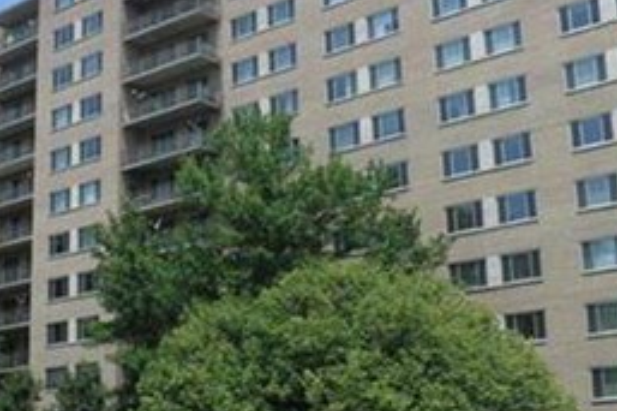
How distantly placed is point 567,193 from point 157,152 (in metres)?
22.0

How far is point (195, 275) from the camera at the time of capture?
4474 centimetres

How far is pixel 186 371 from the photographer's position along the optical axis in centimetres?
3845

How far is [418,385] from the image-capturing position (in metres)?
36.2

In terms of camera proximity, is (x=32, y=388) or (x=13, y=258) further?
(x=13, y=258)

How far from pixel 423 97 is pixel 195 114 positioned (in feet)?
43.7

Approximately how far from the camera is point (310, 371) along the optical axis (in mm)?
36629

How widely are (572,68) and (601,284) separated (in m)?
8.57

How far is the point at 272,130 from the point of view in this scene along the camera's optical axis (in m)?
46.8

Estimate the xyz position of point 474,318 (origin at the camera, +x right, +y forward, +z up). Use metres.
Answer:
(5.15, 39.51, -3.56)

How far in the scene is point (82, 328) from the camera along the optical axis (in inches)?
2480

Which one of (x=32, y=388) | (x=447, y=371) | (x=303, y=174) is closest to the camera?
(x=447, y=371)

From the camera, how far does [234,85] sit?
60645 millimetres

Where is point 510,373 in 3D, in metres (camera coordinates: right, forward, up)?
(6.01, 37.95, -5.08)

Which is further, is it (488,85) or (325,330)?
(488,85)

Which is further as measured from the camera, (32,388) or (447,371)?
(32,388)

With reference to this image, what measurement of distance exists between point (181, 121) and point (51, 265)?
10.7 metres

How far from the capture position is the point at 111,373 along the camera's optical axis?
60.0 m

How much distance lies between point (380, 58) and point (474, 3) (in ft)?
15.7

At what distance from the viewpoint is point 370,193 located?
45.5 meters

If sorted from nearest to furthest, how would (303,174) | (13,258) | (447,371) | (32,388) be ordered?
(447,371), (303,174), (32,388), (13,258)

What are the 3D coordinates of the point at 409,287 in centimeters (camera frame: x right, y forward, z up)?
(313, 3933, -258)

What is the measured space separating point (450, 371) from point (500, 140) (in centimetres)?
1630
